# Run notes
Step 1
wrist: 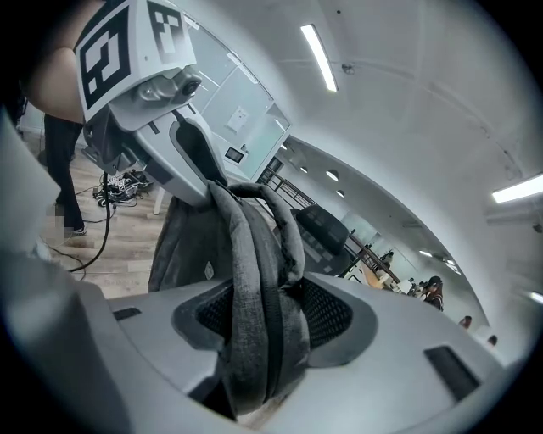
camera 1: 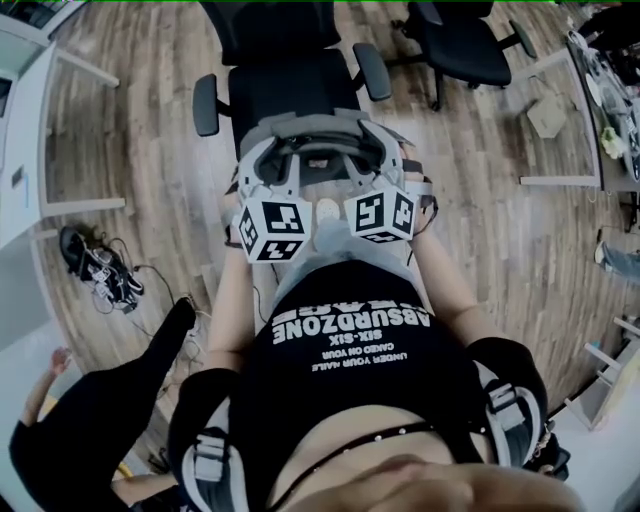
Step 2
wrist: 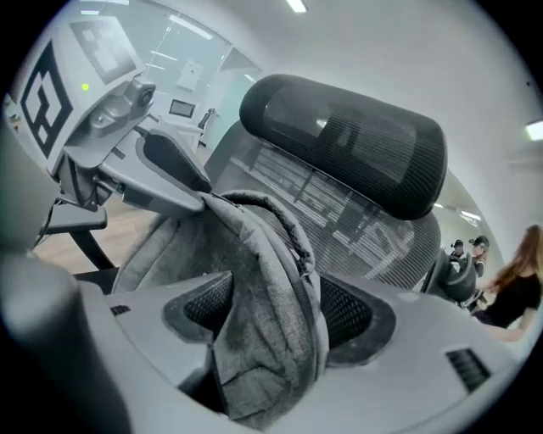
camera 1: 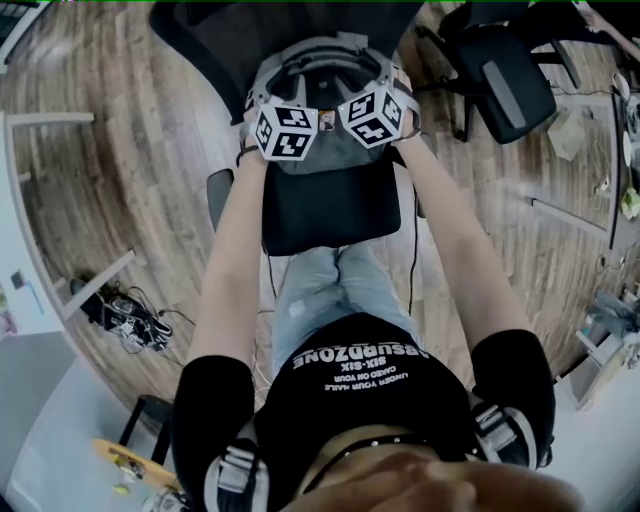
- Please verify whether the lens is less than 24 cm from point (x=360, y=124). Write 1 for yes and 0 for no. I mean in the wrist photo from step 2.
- 1
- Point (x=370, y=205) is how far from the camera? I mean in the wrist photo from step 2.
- Somewhere near 16 cm.
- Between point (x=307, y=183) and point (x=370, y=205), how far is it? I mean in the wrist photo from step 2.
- Somewhere around 11 cm.
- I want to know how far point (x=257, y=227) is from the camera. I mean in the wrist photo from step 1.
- Around 11 cm.
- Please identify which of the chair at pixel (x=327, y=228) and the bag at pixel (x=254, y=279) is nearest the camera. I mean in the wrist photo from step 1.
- The bag sits closer.
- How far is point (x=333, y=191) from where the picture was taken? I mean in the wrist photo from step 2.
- I'd say 19 cm.
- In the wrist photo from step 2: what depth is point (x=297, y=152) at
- I'd say 21 cm.
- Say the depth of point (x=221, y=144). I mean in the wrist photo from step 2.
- Somewhere near 31 cm.
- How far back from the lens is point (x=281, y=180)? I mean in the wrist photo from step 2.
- The camera is 23 cm from point (x=281, y=180).
